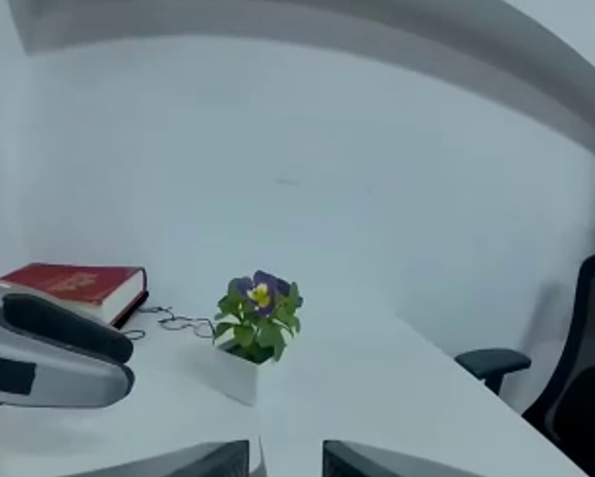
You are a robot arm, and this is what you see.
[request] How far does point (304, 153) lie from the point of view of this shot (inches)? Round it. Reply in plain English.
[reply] Point (304, 153) sits about 23 in away.
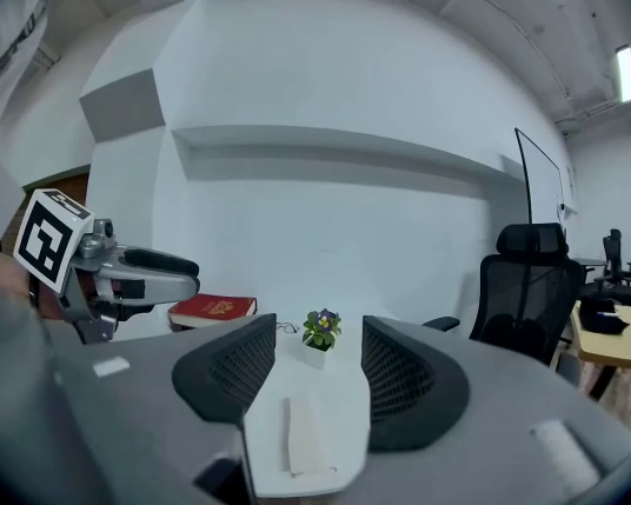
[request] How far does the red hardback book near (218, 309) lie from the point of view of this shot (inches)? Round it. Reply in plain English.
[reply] The red hardback book near (218, 309) sits about 22 in away.
